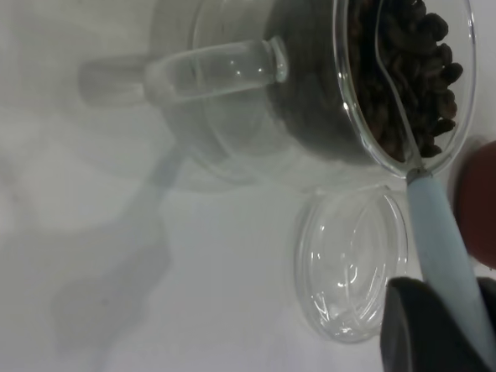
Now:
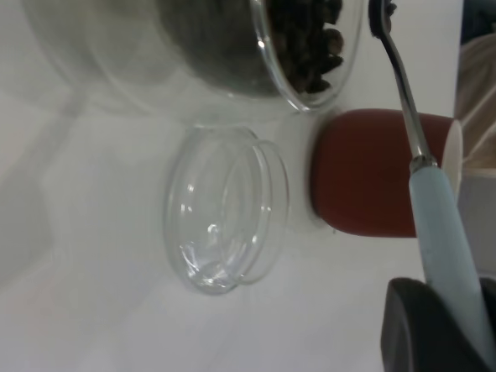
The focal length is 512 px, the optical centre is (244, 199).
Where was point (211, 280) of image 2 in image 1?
[345, 330]
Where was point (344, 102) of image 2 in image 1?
[488, 132]
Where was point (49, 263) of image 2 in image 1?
[192, 319]
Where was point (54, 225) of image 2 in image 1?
[195, 286]
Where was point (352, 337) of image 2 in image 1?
out of view
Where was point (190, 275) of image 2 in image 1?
[322, 323]
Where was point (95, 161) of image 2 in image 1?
[227, 228]
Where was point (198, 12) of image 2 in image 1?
[301, 105]
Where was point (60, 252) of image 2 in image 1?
[201, 309]
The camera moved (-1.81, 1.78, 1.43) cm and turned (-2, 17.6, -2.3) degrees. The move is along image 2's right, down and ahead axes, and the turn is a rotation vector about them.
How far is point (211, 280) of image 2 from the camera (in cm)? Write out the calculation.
Match in image 1: (345, 330)
Lens distortion: small
With the camera's turn undone = (345, 330) rotated by (2, -17.6, 2.3) degrees = (181, 310)
Disparity in x = 181 − 211 = -30 px
Pixels from centre = 181 − 244 = -63 px
Depth = (focal length × move right − pixels from centre × move ahead) / disparity = (512 × (-1.81) − (-63) × 1.43) / (-30) = (-926.72 − (-90.09)) / (-30) = -836.63 / (-30) = 27.9 cm
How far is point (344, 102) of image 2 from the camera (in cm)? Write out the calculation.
Match in image 1: (488, 132)
Lens distortion: small
With the camera's turn undone = (488, 132) rotated by (2, -17.6, 2.3) degrees = (318, 126)
Disparity in x = 318 − 344 = -26 px
Pixels from centre = 318 − 244 = 74 px
Depth = (focal length × move right − pixels from centre × move ahead) / disparity = (512 × (-1.81) − 74 × 1.43) / (-26) = (-926.72 − 105.82) / (-26) = -1032.54 / (-26) = 39.7 cm
